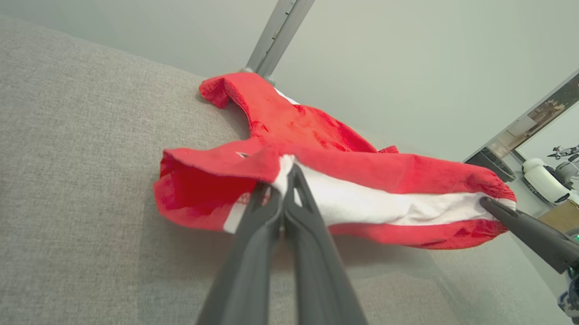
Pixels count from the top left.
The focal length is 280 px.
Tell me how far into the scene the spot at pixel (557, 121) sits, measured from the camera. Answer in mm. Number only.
3465
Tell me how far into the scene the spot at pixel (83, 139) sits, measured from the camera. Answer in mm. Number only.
191
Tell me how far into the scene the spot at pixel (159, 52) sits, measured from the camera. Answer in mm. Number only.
632
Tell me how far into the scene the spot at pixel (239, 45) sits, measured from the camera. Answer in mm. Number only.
677
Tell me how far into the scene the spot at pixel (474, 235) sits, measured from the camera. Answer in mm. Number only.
272
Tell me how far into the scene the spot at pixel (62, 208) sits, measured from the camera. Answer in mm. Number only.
154
